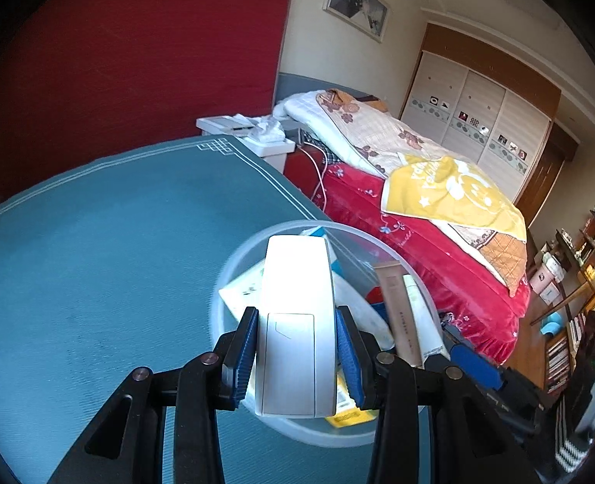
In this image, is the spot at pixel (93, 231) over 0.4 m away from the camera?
No
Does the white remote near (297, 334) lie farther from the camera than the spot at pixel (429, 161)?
No
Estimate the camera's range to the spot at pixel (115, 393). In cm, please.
5 cm
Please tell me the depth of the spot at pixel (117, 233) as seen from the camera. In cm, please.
23 cm
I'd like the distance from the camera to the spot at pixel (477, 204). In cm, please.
103 cm
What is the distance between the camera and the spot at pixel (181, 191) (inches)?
12 in
